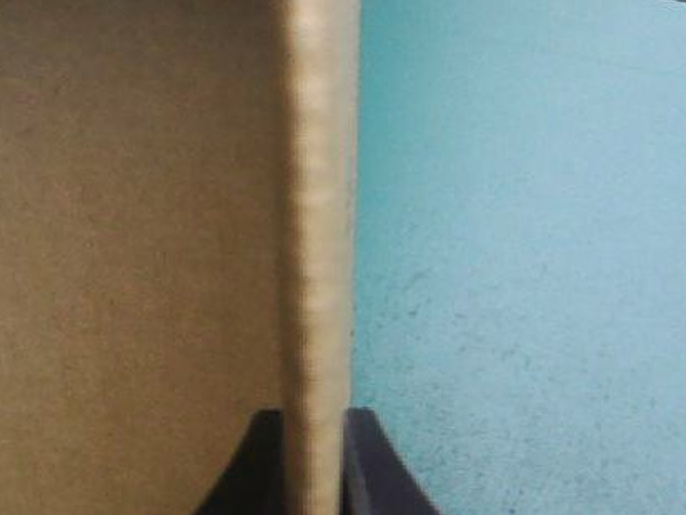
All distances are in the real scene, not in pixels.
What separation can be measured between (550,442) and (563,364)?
1.53 inches

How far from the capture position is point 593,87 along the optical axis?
18.47 inches

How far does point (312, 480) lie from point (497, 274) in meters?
0.343

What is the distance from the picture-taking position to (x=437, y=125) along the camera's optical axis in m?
0.467

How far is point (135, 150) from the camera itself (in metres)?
0.176

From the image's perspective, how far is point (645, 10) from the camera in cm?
48.8

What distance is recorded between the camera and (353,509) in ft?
0.298

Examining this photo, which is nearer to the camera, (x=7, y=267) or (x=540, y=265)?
(x=7, y=267)

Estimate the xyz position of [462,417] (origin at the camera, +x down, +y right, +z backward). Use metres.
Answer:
(0.076, 0.057, -0.396)

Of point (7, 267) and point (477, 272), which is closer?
point (7, 267)

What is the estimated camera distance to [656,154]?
448 mm

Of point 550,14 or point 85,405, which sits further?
point 550,14

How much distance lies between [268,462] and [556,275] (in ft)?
1.127

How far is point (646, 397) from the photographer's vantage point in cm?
39.4

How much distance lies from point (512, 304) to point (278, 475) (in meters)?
0.334

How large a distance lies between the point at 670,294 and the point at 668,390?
4.9 centimetres

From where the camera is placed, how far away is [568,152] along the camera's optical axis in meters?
0.453

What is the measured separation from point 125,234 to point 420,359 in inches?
9.90

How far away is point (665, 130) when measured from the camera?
454 millimetres

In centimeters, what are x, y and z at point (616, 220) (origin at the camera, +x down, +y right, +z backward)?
(-1.9, 14.1, -43.3)

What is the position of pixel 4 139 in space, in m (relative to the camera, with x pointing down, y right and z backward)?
(-0.026, -0.074, -0.178)
